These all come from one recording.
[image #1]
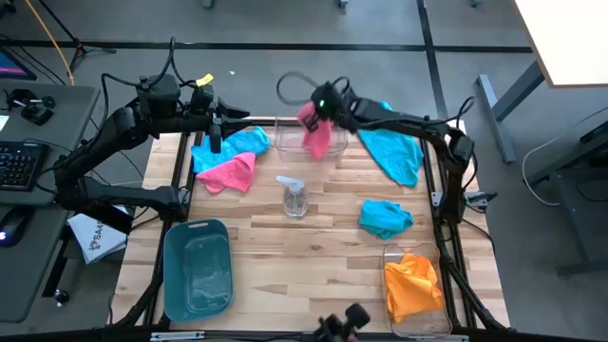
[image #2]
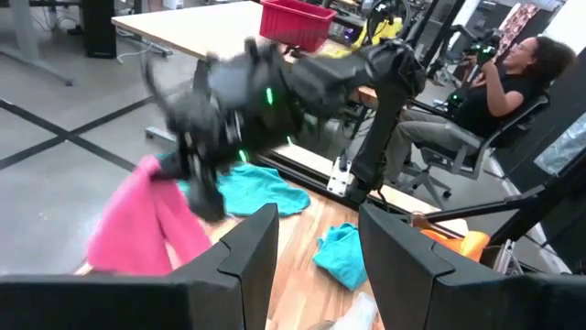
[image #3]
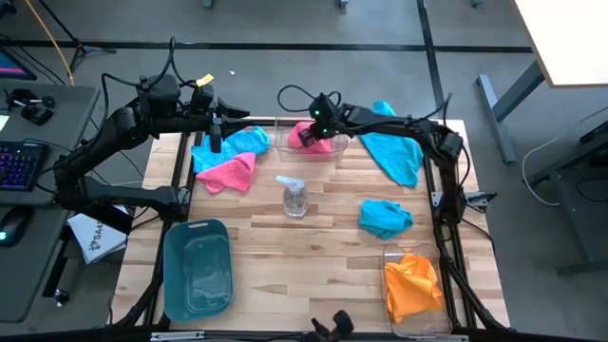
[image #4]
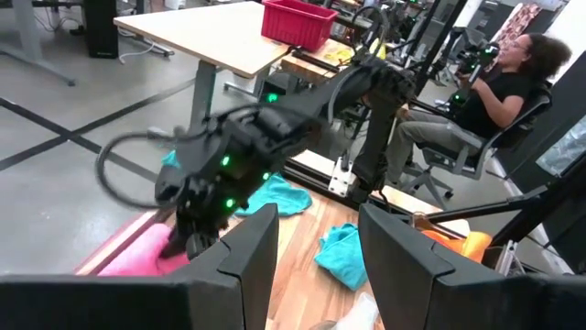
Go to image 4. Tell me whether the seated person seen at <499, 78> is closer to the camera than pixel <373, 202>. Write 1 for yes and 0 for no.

0

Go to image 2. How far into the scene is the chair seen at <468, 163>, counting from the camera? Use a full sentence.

The chair seen at <468, 163> lies at roughly 2.08 m from the camera.

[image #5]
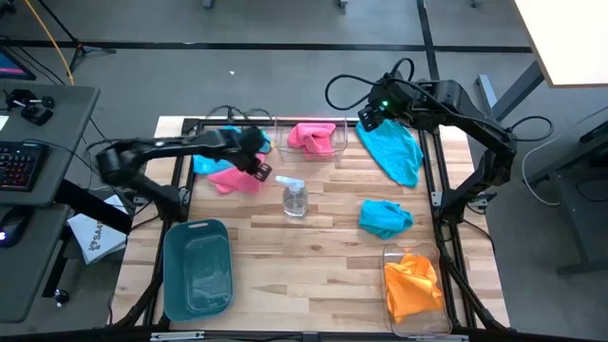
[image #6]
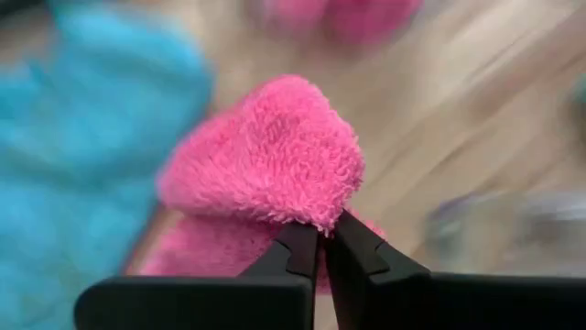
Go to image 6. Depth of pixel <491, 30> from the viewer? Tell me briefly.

The distance from the camera to pixel <491, 30> is 0.33 m.

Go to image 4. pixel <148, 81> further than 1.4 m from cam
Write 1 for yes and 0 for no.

1

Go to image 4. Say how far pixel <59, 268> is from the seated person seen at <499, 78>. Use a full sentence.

Taking depth into account, pixel <59, 268> and the seated person seen at <499, 78> are 2.57 m apart.

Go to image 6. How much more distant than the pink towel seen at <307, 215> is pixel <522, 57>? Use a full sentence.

Pixel <522, 57> sits deeper in the scene than the pink towel seen at <307, 215>, by 0.24 m.

